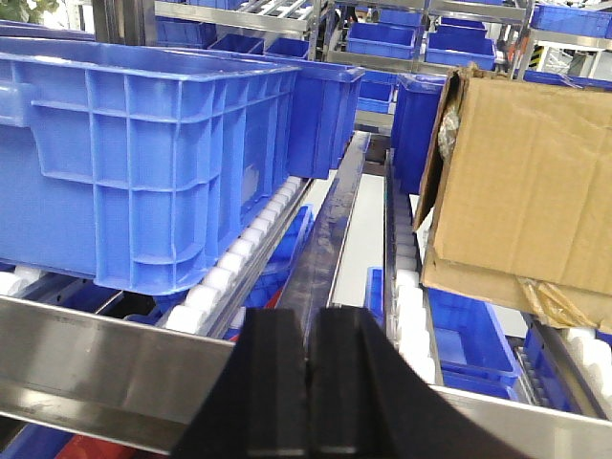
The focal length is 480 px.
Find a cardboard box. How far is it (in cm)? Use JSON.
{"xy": [519, 190], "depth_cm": 40.4}
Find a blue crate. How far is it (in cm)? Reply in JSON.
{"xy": [141, 153], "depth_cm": 33.5}
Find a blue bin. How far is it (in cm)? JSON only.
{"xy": [419, 91], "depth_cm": 70.0}
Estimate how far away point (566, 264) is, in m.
0.410
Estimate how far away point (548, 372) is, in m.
0.438
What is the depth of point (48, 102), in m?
0.328
